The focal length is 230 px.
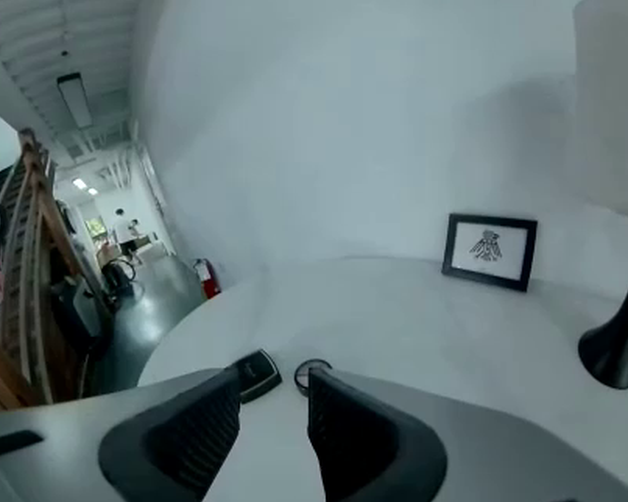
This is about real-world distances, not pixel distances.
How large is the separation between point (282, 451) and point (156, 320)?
232.0 cm

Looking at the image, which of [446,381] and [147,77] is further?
[147,77]

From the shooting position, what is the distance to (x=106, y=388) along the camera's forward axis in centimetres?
110.2

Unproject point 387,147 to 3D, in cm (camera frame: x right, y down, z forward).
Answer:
(15.1, -20.7, 45.4)

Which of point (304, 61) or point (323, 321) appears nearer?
point (323, 321)

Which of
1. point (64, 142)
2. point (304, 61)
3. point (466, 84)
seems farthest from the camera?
point (64, 142)

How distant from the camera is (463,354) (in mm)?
268

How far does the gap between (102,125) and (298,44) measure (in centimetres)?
367.8

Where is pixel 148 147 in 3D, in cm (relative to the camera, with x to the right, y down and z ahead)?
(-182.0, -120.4, 212.8)

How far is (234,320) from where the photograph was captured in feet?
1.445

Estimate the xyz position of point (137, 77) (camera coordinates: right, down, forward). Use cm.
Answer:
(-156.5, -166.6, 151.8)

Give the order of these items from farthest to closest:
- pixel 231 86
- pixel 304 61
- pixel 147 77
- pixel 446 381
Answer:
pixel 147 77, pixel 231 86, pixel 304 61, pixel 446 381

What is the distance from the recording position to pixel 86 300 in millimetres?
1524

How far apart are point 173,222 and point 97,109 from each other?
6.393 ft

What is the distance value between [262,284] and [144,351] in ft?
5.544

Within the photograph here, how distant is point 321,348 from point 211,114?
103.2cm

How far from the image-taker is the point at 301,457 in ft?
0.628

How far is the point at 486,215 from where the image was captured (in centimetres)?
37.0

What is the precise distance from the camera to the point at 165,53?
3.141 ft

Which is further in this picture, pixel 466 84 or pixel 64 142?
pixel 64 142

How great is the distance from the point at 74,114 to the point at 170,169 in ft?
4.690

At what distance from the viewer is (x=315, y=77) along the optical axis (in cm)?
48.5

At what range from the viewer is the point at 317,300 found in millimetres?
453
